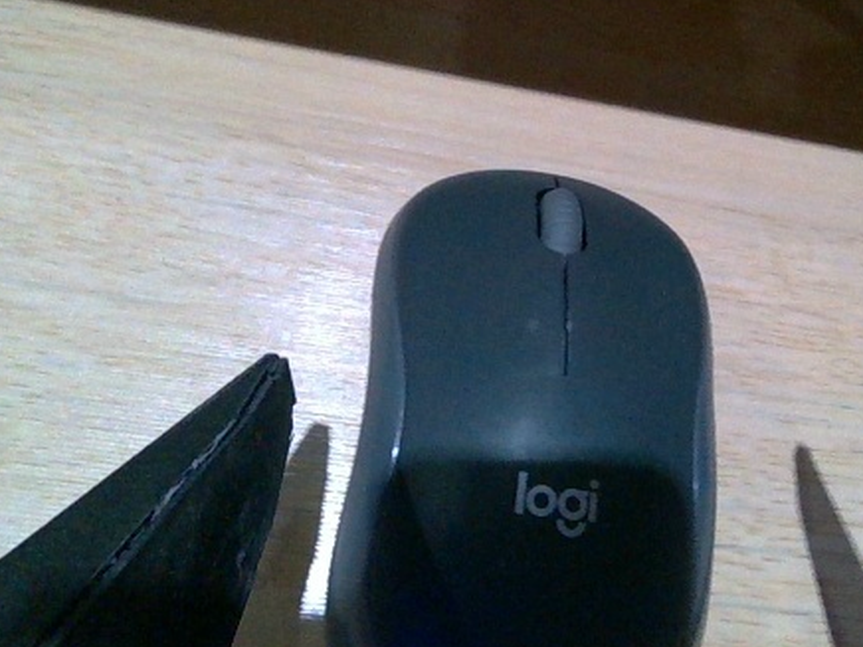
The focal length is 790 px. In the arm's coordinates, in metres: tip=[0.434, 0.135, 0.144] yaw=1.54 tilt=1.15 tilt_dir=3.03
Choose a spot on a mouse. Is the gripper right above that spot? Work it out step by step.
Mouse: at (539, 396)
Where the gripper would land: (588, 410)
Gap right in the picture ≈ -0.007 m
Gap up in the picture ≈ 0.002 m
Picture right, in the arm's axes = (cos(yaw), sin(yaw)) = (cos(1.54), sin(1.54)) = (0.031, 1.000)
Picture up, in the arm's axes = (-sin(yaw), cos(yaw)) = (-1.000, 0.031)
Move = gap right · picture right + gap up · picture up = -0.007 · (0.031, 1.000) + 0.002 · (-1.000, 0.031) = (-0.002, -0.007) m
New position = tip + move = (0.434, 0.135) + (-0.002, -0.007) = (0.432, 0.128) m
Distance to move = √((-0.002)² + (-0.007)²) = 0.007 m
Lined up (within 0.02 m)? 0.007 < 0.02, so yes
